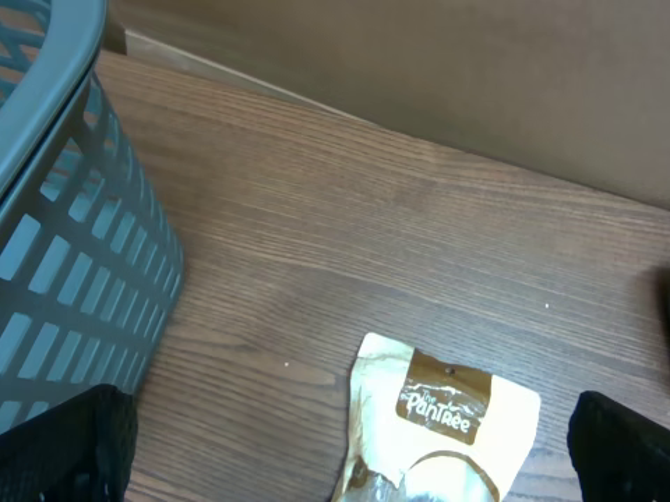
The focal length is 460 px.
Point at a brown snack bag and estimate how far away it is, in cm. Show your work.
Pixel: (444, 419)
Edges: (349, 416), (531, 443)
Size in pixels = √((531 − 349)² + (443 − 416)²) = 184 px
True size ≈ 14.8 cm
Depth = focal length × true size ÷ size in pixels = 460 × 14.8 ÷ 184 = 37.0 cm
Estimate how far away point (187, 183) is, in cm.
45.5
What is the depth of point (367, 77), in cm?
46.0
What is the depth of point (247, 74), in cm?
53.5
